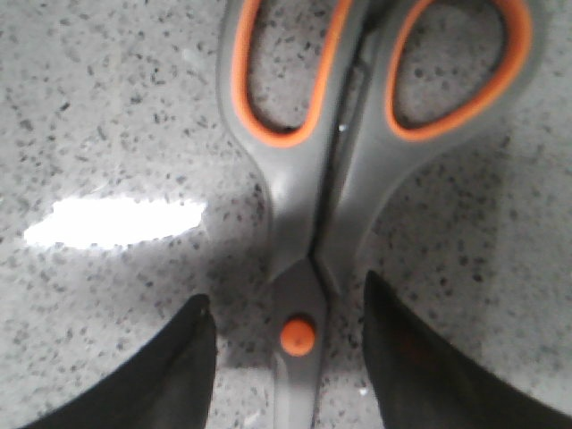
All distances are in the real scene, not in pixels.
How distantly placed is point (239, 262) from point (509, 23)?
3.78 inches

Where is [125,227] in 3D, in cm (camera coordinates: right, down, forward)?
(-4.6, 0.7, 12.8)

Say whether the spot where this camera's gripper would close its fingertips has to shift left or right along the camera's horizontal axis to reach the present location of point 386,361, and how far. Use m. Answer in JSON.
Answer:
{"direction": "right", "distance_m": 0.018}

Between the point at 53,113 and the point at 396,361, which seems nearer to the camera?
the point at 396,361

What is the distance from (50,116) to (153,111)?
28mm

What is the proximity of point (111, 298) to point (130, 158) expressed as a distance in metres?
0.043

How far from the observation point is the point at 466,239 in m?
0.128

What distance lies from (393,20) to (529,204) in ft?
0.211

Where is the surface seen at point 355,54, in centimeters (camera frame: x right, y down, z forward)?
(1.8, -3.8, 11.2)

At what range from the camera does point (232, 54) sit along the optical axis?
0.111 m

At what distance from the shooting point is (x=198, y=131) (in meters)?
0.123

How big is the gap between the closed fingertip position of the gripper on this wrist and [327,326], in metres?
0.019

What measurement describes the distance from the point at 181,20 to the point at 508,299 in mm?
122

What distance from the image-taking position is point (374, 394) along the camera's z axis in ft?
0.317

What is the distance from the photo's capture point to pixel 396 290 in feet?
0.430

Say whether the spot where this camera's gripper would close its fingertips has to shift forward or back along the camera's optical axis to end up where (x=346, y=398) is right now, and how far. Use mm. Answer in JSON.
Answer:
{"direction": "forward", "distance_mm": 21}

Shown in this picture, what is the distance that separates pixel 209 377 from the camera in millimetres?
95

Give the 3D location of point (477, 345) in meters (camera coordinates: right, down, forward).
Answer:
(0.059, 0.043, 0.134)

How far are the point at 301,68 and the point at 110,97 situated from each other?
53 millimetres

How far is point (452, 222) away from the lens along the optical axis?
12.7 centimetres

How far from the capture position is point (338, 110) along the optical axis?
113 millimetres

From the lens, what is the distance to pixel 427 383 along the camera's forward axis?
7.3cm

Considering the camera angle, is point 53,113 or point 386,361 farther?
point 53,113

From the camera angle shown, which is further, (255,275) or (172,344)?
(255,275)

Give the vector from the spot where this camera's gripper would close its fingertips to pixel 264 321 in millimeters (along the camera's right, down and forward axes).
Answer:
(-9, 4, 17)
